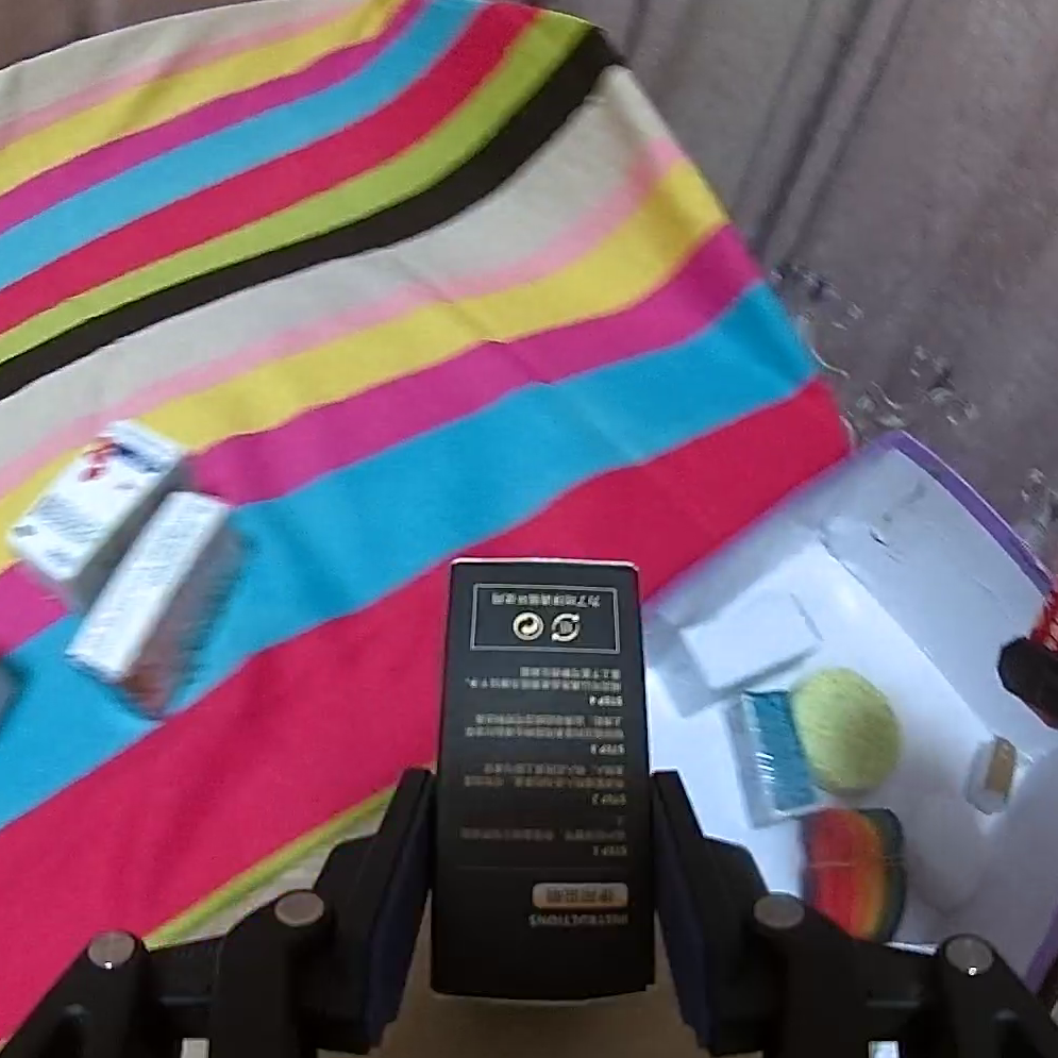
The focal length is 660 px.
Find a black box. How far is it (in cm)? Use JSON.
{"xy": [541, 762], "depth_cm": 11.1}
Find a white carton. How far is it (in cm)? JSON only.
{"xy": [746, 638], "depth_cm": 33.9}
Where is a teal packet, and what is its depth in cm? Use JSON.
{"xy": [778, 744], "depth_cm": 32.8}
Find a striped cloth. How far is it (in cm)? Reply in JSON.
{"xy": [321, 303], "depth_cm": 32.5}
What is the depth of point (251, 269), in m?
0.338
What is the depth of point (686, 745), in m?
0.344
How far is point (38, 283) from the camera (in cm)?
30.7
